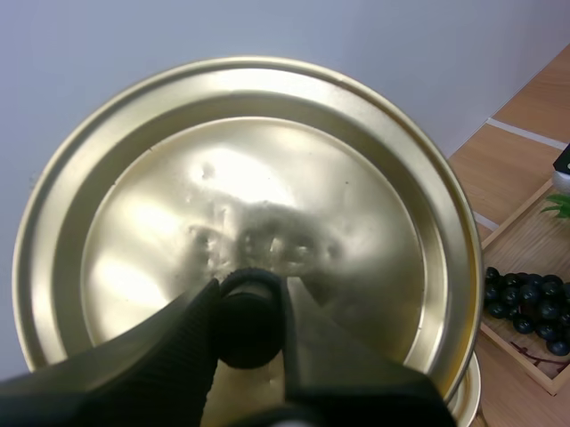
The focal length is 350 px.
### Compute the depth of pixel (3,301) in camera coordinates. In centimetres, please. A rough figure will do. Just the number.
32

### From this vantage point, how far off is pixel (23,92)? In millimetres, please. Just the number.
248

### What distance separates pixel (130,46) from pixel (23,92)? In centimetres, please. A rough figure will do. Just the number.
8

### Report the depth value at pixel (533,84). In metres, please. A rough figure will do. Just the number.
0.59

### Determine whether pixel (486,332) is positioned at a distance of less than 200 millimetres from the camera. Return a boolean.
False

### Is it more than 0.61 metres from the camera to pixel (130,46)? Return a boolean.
False

